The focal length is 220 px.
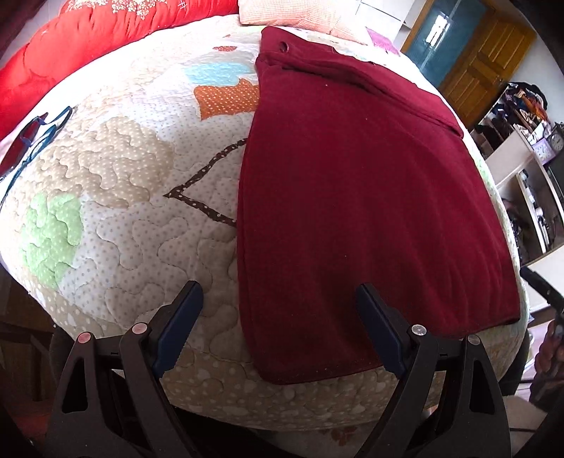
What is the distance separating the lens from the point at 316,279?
119 millimetres

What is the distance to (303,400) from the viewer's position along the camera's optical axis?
0.329ft

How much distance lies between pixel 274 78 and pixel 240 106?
0.07 meters

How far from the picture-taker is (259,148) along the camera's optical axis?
0.15 meters

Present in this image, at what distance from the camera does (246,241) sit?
0.12 m

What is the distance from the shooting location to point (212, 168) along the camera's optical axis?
0.475 feet

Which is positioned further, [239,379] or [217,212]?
[217,212]

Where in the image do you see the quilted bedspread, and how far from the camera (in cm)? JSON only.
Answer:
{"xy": [116, 197], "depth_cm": 11.5}

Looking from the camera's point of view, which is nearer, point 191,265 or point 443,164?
point 191,265

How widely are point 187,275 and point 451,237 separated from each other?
0.22 metres

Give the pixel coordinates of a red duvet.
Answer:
[71, 53]

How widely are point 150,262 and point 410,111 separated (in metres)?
0.37

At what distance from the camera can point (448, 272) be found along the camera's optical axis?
13.9cm

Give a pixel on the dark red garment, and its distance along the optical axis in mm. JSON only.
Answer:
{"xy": [352, 197], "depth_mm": 149}

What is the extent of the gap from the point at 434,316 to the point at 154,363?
172 millimetres

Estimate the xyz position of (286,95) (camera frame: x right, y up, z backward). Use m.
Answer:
(0.008, 0.139, -0.193)

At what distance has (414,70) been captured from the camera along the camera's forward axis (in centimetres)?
49.7

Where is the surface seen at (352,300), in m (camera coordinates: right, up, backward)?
(0.043, -0.041, -0.119)

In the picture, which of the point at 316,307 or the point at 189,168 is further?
the point at 189,168

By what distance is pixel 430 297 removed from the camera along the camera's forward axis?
12.7 centimetres

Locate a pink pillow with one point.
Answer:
(300, 13)
